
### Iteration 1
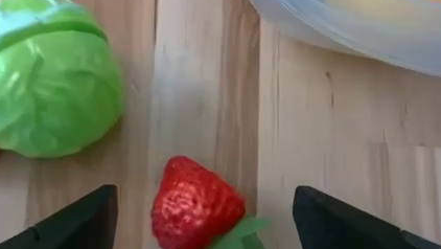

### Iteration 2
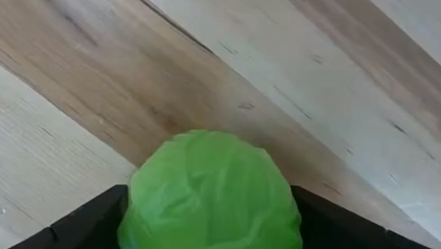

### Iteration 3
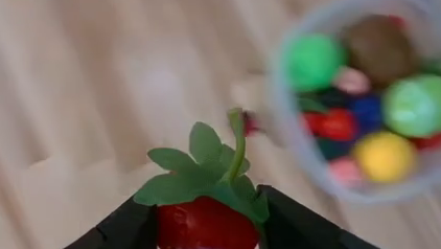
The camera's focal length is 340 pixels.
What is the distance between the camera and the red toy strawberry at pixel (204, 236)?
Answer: Roughly 3.4 inches
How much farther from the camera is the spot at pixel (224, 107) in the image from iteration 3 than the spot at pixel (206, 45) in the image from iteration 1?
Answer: 7.0 inches
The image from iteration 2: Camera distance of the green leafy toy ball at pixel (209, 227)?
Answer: Roughly 3.1 inches
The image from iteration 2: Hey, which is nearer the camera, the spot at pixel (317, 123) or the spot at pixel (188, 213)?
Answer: The spot at pixel (188, 213)
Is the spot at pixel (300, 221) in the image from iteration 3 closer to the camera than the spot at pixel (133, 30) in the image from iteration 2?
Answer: Yes
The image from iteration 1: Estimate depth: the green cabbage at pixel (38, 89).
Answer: Roughly 3.4 inches
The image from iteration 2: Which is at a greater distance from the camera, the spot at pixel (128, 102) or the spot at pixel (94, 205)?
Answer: The spot at pixel (128, 102)
